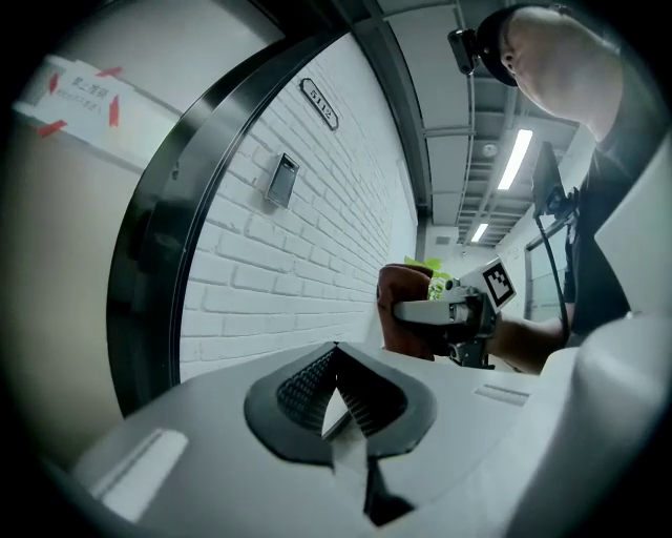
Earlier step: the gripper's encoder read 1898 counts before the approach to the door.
From this vantage point, how far off is the point at (379,322), in millimeters? Just the number. Answer: 1471
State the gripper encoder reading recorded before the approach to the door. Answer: The gripper encoder read 1898 counts.
Distance of the point @ (395,286) relative to the point at (306,186), in millimeters? Just the number. Answer: 480
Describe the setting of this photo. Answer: It is an indoor corridor beside a white brick wall and a dark door frame, with strip lights on the ceiling.
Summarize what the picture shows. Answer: A wide-angle view over a gripper's jaws shows a white brick wall with a dark door frame on the left, and a person in dark clothing on the right near another handheld device with a black-and-white marker.
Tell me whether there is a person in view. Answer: Yes, a person is partly visible on the right side.
